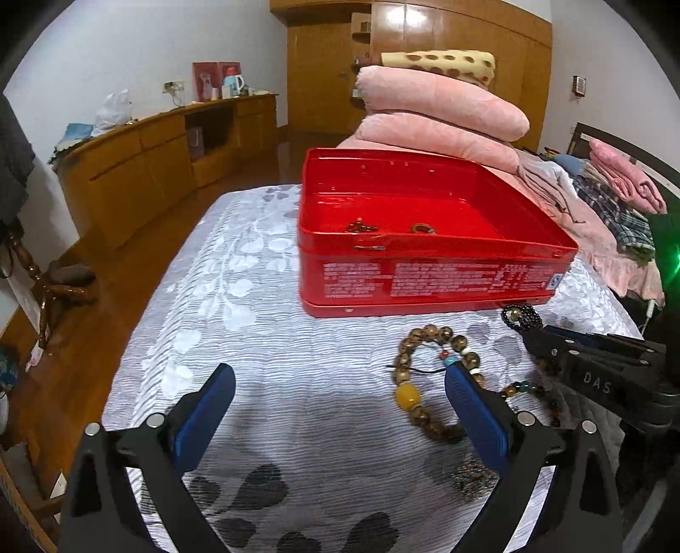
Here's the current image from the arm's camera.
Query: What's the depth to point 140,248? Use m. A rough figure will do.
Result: 1.08 meters
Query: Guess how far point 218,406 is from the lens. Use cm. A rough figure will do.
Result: 9 centimeters
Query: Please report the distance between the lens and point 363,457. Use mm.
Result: 115 millimeters
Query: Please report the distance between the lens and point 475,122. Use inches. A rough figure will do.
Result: 27 inches
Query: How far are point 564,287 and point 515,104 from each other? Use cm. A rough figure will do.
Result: 345 centimeters
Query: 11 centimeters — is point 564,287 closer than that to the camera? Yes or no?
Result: No
